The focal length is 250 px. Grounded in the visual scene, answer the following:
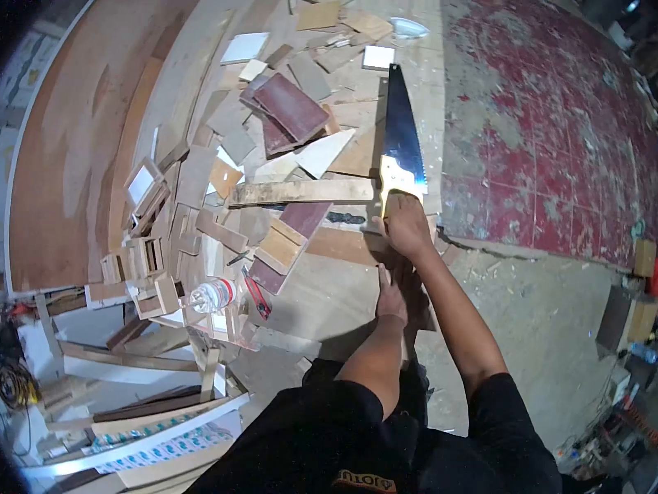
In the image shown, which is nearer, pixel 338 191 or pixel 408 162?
pixel 408 162

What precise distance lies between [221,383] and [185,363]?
12.24 inches

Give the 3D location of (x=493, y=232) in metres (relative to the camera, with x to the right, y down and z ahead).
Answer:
(0.819, -0.081, 1.074)

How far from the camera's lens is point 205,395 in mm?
1513

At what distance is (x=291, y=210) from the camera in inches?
24.39

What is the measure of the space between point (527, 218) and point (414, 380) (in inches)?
40.60

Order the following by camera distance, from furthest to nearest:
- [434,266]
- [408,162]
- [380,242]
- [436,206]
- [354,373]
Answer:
[380,242] → [436,206] → [408,162] → [434,266] → [354,373]

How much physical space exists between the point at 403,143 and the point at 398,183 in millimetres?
96

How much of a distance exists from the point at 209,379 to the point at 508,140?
2457 millimetres

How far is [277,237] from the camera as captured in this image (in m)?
0.593

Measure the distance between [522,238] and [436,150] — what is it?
0.907 m

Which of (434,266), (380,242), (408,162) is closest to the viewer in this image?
(434,266)

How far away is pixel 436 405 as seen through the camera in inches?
48.71

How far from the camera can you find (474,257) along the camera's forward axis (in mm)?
1219

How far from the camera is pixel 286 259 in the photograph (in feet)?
1.927

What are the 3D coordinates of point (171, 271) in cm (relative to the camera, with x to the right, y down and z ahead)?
(-52.1, 7.4, 71.6)

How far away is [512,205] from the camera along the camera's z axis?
103.0 cm

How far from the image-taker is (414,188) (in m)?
0.509

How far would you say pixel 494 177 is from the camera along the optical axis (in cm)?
104.0

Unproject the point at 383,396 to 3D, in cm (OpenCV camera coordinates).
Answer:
(6.3, 17.9, 26.1)

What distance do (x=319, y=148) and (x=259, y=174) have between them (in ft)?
0.562

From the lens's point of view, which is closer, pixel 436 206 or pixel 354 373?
pixel 354 373
